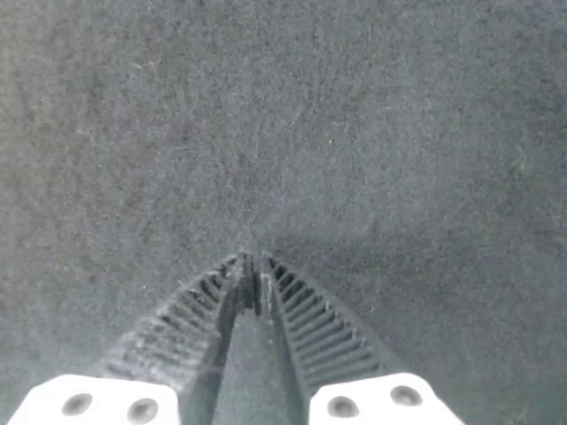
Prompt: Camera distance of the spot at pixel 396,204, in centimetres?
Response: 15 centimetres

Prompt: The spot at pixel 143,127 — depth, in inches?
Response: 6 inches

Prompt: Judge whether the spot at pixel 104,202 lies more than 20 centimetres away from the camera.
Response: No

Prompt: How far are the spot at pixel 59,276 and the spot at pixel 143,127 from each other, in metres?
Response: 0.06 metres

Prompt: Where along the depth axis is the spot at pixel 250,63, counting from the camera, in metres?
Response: 0.15 metres

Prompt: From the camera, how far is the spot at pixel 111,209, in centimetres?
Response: 15 centimetres

